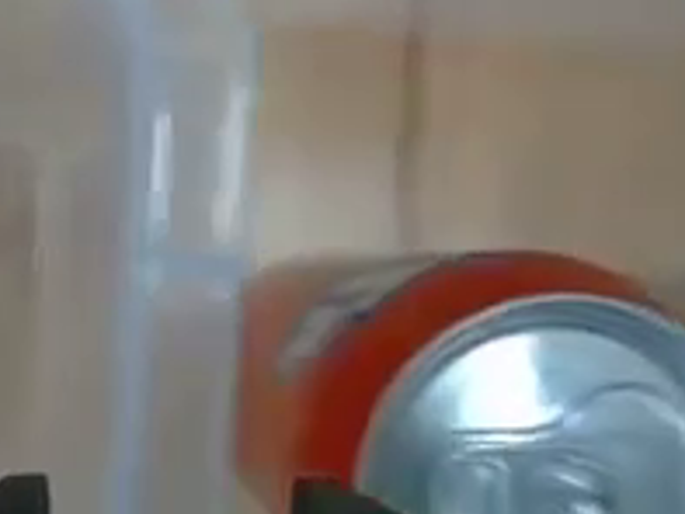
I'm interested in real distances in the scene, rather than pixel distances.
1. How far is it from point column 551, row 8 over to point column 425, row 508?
Around 16.8 centimetres, point to point.
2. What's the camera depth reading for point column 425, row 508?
15.2 centimetres from the camera.
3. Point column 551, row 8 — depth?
28.8 centimetres.
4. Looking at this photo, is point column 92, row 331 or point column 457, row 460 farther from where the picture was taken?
Point column 92, row 331 is further.
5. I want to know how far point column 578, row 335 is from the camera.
Roughly 15.8 centimetres.
